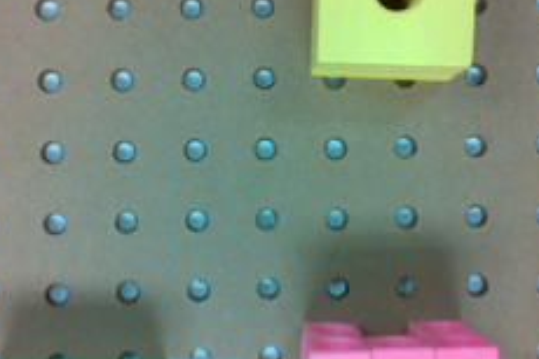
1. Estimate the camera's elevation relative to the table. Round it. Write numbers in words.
twenty-six centimetres
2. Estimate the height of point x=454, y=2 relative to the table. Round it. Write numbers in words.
three centimetres
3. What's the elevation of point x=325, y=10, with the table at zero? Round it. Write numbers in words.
three centimetres
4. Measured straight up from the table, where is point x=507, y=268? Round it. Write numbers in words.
zero centimetres
